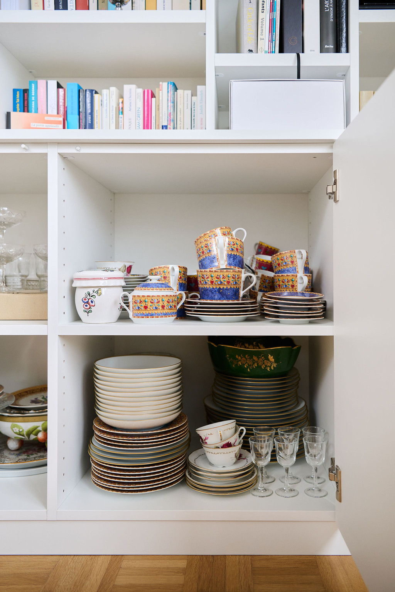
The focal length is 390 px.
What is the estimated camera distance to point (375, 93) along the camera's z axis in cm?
62

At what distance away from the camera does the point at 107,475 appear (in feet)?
3.22

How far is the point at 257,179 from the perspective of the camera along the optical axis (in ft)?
3.72

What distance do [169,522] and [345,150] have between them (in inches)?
36.0

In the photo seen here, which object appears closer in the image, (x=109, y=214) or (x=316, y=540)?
(x=316, y=540)

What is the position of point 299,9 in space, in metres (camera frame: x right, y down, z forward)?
(0.27, -0.75, 1.00)

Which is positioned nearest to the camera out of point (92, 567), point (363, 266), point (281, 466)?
point (363, 266)

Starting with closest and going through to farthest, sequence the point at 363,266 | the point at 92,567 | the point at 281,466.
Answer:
the point at 363,266, the point at 92,567, the point at 281,466

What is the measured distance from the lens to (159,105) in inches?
44.1

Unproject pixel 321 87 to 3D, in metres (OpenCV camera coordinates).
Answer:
(0.31, -0.52, 0.96)

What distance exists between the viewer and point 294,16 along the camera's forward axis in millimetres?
1003

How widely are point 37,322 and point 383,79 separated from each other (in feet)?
4.39

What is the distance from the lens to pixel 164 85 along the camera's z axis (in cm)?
111

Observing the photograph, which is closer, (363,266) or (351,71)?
(363,266)

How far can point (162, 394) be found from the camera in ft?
3.31

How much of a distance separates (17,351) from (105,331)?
62 cm

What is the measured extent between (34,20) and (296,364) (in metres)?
1.28

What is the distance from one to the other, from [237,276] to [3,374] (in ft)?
3.08

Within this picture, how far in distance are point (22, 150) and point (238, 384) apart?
83 cm

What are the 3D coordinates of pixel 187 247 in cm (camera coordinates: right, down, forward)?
(-3, -17, 136)

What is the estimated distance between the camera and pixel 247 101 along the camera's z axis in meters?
0.96

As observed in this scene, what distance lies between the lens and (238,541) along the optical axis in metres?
0.91

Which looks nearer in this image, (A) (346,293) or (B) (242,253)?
(A) (346,293)
